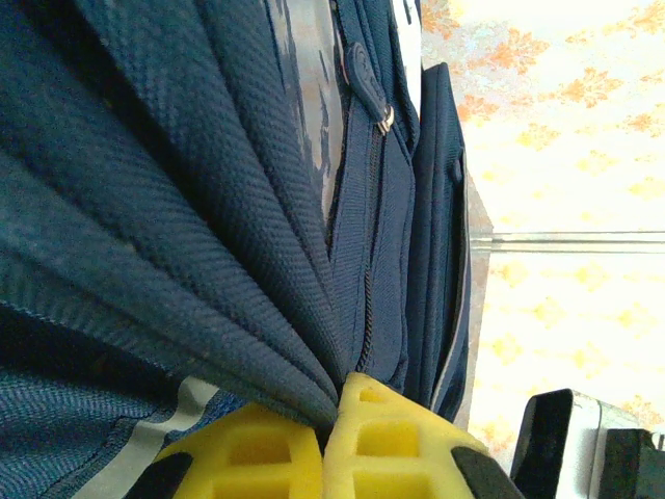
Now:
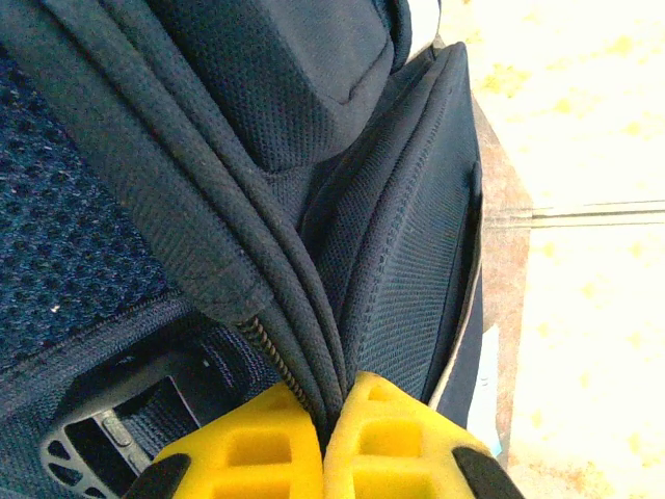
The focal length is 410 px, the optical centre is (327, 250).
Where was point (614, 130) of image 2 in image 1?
[566, 164]
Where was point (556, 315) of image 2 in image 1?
[510, 333]
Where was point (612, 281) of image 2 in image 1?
[560, 303]
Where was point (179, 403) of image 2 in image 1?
moved
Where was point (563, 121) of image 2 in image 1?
[524, 152]
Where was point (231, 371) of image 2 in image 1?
moved
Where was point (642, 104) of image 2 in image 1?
[590, 143]
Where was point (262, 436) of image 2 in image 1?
moved
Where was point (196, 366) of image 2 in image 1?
moved
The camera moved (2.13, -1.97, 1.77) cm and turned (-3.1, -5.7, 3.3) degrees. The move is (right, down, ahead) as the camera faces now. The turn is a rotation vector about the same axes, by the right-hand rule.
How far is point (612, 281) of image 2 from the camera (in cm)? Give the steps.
Same point in image 1: (560, 303)
Lens distortion: small
With the camera's turn undone = (560, 303) rotated by (3.1, 5.7, -3.3) degrees = (618, 268)
Shift in y = 268 - 281 = -13 px
Pixels from centre = 268 - 250 = 18 px
Depth = (focal length · move down - pixels from centre · move ahead) / shift = (410 · (-1.97) - 18 · 1.77) / (-13) = (-807.7 - 31.86) / (-13) = -839.56 / (-13) = 64.6 cm
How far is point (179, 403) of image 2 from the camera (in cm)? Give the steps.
Same point in image 1: it moved, so can't triangulate
Depth by eye ≈ 10.0 cm
